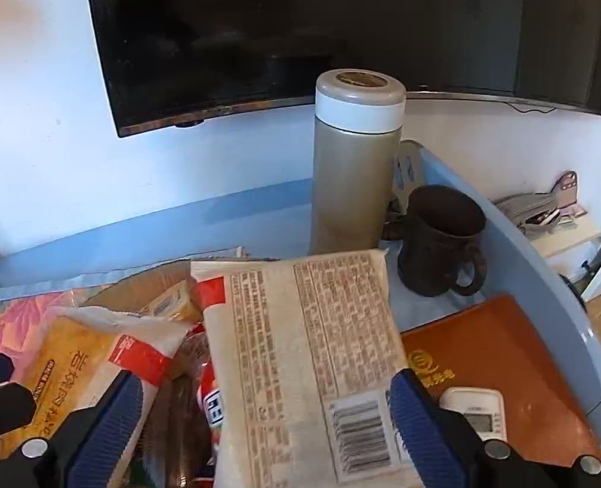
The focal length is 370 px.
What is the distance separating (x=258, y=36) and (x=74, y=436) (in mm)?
298

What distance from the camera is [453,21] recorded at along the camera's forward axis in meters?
0.313

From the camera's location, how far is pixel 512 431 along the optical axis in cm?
22.8

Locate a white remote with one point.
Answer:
[477, 422]

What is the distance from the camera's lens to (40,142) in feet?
1.084

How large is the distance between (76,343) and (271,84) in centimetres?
25.4

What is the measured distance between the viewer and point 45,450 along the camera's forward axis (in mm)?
56

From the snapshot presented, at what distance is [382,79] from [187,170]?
0.268 m

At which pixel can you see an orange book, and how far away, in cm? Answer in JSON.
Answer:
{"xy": [518, 374], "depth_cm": 26.5}

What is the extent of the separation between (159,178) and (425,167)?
1.055 ft

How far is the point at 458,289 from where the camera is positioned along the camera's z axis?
1.050ft

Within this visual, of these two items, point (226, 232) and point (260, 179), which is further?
point (260, 179)

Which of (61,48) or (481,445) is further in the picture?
(61,48)

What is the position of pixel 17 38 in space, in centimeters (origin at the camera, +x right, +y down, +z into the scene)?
(-27.4, -22.1, 24.6)

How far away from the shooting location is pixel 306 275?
17.4 cm

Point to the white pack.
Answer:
[310,380]

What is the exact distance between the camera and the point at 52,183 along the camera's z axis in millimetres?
367

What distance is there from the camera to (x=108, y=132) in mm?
362

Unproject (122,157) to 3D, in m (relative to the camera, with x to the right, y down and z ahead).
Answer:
(-0.205, -0.106, 0.389)

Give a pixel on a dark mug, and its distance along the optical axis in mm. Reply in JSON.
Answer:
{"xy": [441, 237], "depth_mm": 300}

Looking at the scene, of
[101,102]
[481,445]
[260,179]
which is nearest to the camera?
[481,445]

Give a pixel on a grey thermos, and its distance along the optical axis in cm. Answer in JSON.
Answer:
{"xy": [354, 165], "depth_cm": 28.1}
